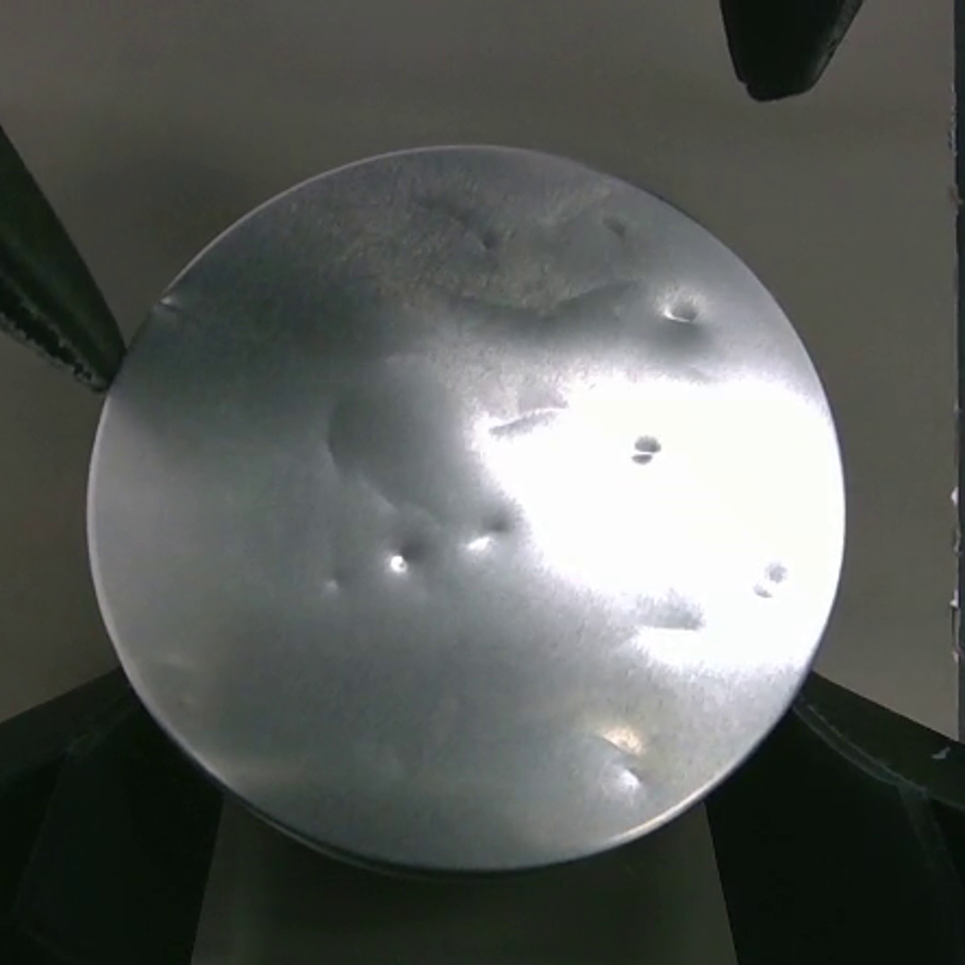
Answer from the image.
> How far the fingers are from the silver disc? [millimeters]
64 millimetres
